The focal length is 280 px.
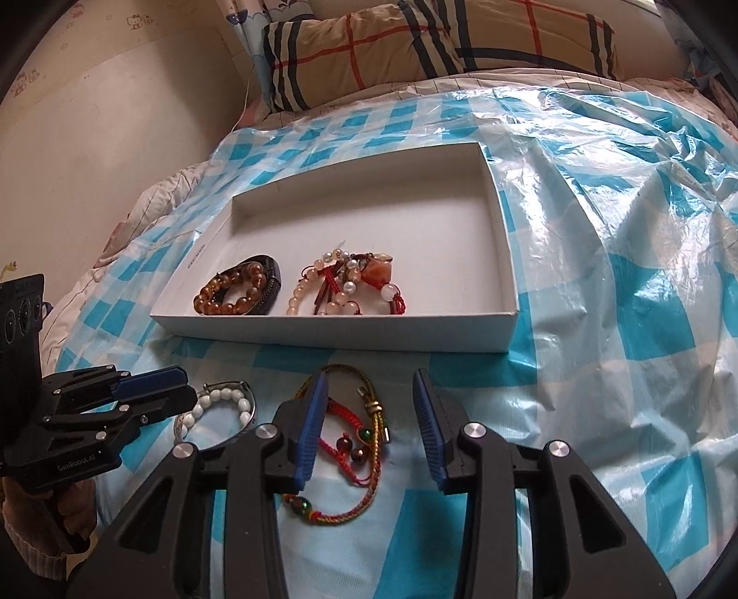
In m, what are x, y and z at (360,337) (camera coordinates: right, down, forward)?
(-0.005, 0.015, 0.147)

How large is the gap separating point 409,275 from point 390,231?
0.174 feet

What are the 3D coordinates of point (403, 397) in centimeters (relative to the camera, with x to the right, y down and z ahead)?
(1.6, 4.4, 13.5)

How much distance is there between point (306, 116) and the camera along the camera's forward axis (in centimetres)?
72.1

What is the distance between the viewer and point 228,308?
0.619 feet

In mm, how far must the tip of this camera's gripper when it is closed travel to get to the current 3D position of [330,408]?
28

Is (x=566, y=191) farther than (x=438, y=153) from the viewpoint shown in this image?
No

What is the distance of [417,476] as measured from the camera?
10.4 centimetres

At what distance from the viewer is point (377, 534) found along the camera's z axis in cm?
8.7

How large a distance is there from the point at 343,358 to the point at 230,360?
9.0 centimetres

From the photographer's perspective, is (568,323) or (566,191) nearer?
(568,323)

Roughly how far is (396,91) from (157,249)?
685 mm

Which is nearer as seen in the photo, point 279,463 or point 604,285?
point 279,463

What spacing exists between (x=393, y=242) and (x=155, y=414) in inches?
7.90

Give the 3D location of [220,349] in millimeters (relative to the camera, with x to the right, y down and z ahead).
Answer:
(-116, 31, 196)

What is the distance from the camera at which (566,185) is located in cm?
15.1

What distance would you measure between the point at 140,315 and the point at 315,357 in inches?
11.36

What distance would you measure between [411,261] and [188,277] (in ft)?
0.75

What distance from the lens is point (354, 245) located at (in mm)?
220

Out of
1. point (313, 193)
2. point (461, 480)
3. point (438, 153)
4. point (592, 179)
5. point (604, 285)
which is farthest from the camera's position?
point (313, 193)

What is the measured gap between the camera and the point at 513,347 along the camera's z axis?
130 mm

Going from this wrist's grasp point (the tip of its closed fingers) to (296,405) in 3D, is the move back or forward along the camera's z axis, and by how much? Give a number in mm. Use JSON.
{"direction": "back", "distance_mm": 34}

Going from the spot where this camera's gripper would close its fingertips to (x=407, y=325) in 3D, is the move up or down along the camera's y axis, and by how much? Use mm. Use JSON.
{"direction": "up", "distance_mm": 29}

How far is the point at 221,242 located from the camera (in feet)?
0.97

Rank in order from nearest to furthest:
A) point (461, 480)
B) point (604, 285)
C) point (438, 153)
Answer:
point (461, 480) < point (604, 285) < point (438, 153)

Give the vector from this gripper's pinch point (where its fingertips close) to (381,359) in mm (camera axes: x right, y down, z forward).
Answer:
(5, -9, 23)

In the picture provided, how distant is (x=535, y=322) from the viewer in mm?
130
